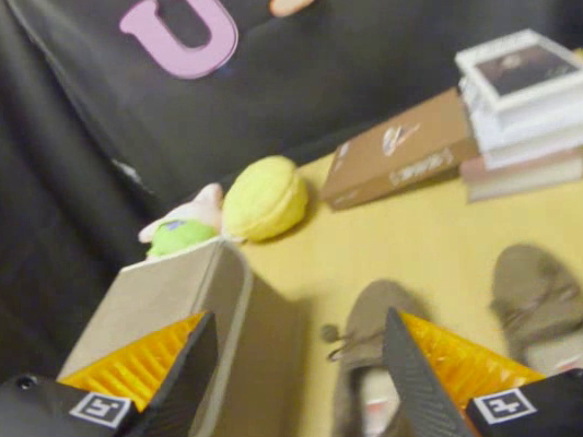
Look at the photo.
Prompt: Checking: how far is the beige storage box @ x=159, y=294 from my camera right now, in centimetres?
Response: Around 36.0 centimetres.

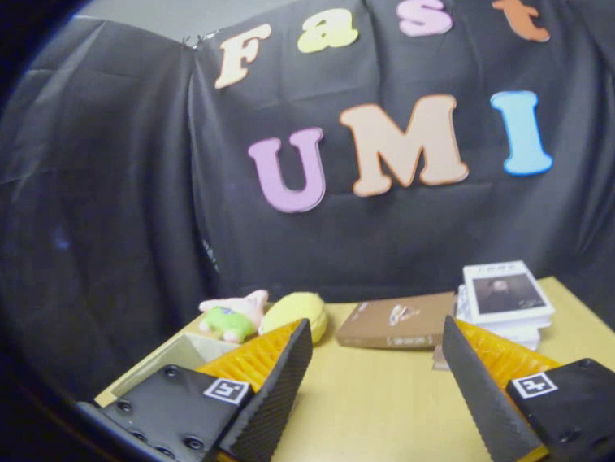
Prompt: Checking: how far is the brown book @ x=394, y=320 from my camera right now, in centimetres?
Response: Around 52.8 centimetres.

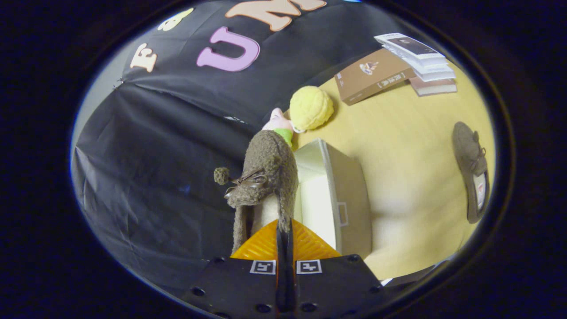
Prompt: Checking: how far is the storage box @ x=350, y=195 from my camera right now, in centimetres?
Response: Around 22.1 centimetres.

